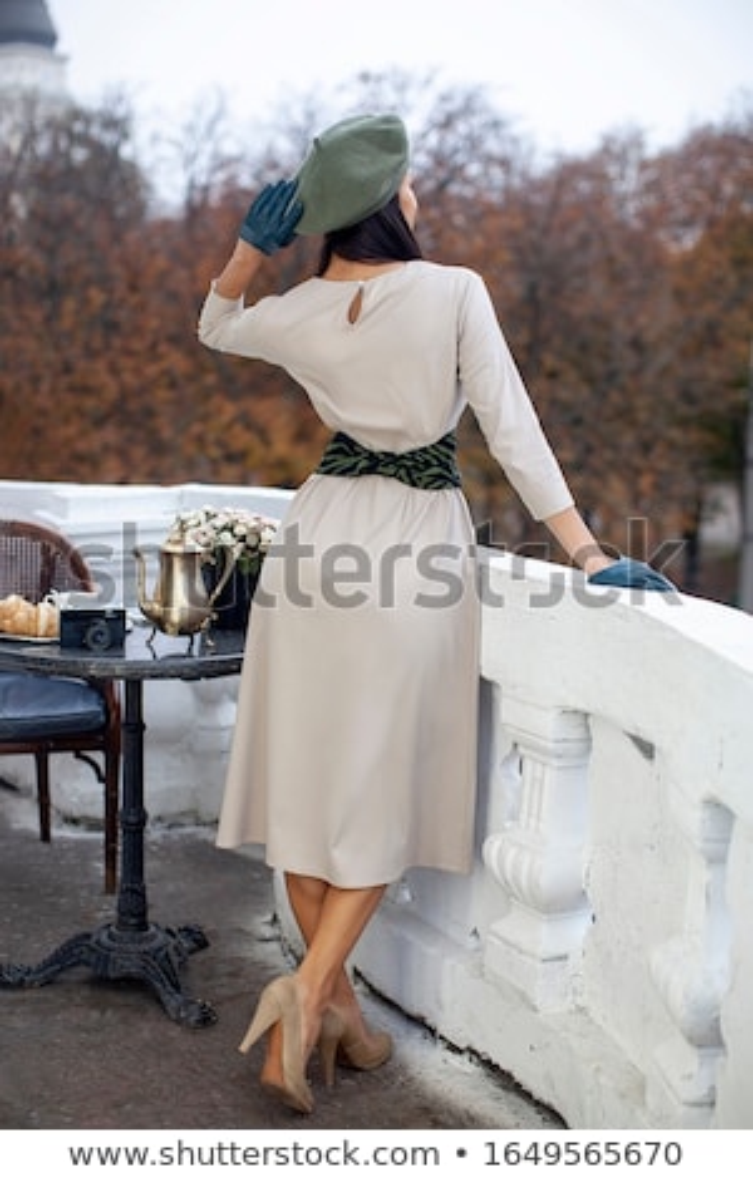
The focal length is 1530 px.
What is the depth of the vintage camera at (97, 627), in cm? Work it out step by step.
Edges: (59, 630), (126, 630)
Actual span ~ 13.8 cm
Span in pixels = 126 - 59 = 67 px
Distance from the camera = focal length * actual span / span in pixels = 1530 * 13.8 / 67 = 315.1 cm
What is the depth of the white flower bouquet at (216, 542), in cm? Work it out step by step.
Edges: (170, 529), (270, 545)
Actual span ~ 21.6 cm
Span in pixels = sqrt((270 - 170)**2 + (545 - 529)**2) = 101 px
Distance from the camera = focal length * actual span / span in pixels = 1530 * 21.6 / 101 = 327.2 cm
